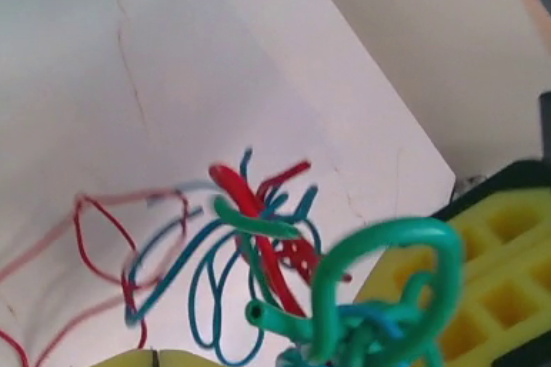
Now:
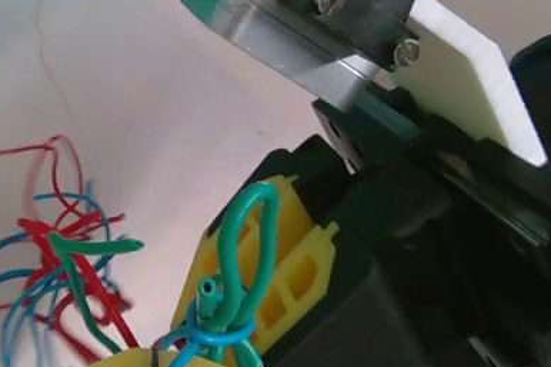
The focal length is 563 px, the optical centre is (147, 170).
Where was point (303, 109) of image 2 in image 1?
[381, 151]
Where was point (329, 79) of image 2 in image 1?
moved
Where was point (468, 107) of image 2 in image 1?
out of view
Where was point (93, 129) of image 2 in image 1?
[162, 131]
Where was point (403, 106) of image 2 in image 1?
out of view
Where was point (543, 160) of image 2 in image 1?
out of view
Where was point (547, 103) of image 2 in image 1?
out of view
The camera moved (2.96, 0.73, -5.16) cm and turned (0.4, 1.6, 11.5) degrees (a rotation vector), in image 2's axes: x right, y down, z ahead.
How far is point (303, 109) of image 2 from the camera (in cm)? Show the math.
Same point in image 1: (381, 151)
Lens distortion: small
Without the rotation = (381, 151) rotated by (-0.4, -1.6, -11.5) degrees = (355, 111)
Shift in x = 355 - 303 = 52 px
Pixels from centre = 355 - 147 = 208 px
Depth = (focal length × move right - pixels from centre × move ahead) / shift = (563 × 2.96 - 208 × (-5.16)) / 52 = (1666.48 - (-1073.28)) / 52 = 2739.76 / 52 = 52.7 cm
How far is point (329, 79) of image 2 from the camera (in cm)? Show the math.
Same point in image 1: it moved, so can't triangulate
Depth by eye ≈ 12.1 cm
